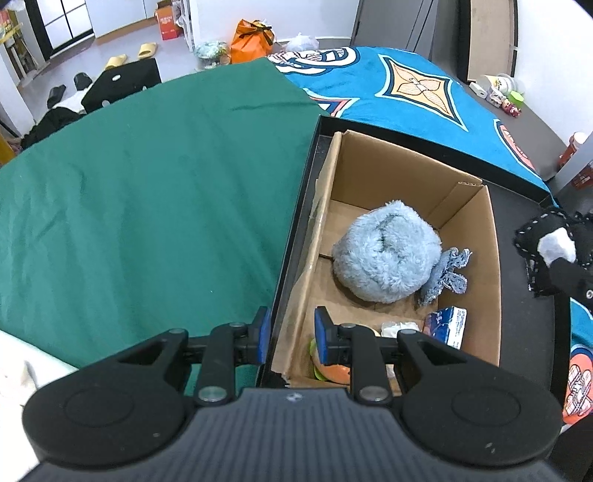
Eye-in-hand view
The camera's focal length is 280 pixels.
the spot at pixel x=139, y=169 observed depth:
29.7 cm.
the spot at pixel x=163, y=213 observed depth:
27.1 cm.
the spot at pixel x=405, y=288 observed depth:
18.1 cm.
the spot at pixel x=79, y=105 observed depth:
81.9 cm.
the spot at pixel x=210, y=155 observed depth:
30.8 cm.
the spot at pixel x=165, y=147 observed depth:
31.3 cm.
